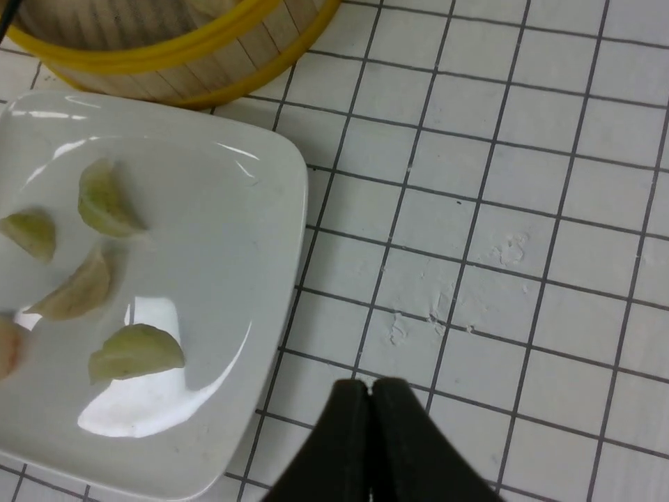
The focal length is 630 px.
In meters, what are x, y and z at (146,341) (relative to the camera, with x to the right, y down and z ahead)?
(-0.116, 0.056, 0.392)

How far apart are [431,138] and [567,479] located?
21.5 cm

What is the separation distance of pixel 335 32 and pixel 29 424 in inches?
12.78

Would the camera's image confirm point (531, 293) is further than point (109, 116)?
No

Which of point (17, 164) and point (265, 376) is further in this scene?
point (17, 164)

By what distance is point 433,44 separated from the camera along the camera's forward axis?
0.413 meters

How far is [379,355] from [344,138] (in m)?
0.141

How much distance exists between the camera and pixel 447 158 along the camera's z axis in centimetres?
39.4

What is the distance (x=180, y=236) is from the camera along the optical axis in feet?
1.361

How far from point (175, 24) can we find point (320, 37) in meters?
0.095

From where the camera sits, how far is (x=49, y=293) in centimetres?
42.6

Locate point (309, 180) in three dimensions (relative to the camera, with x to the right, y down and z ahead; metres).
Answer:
(-0.016, -0.045, 0.408)

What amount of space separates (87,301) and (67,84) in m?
0.168

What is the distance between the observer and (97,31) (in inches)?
17.13

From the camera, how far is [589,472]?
34.1 centimetres

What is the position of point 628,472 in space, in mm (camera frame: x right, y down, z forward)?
(159, 119, 337)

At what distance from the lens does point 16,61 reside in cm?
47.7

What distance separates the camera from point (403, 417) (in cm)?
9.7

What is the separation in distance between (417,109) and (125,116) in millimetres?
194

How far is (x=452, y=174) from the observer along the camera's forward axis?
39.1 centimetres
